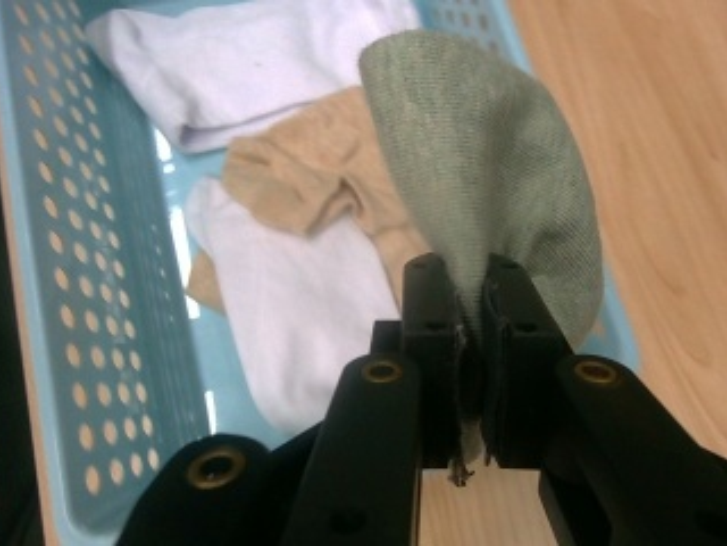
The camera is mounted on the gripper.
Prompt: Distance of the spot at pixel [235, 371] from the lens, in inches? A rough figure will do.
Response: 10 inches

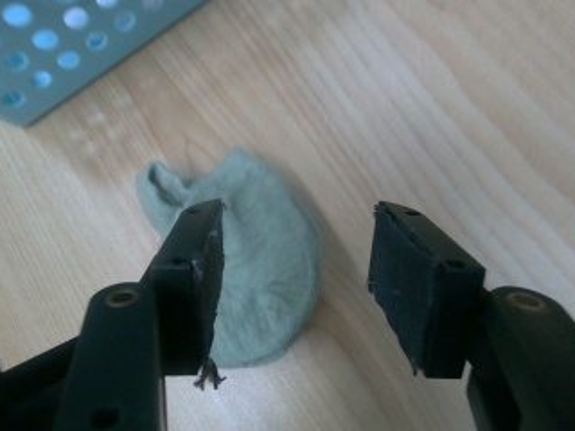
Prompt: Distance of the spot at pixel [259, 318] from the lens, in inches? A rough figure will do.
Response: 6 inches

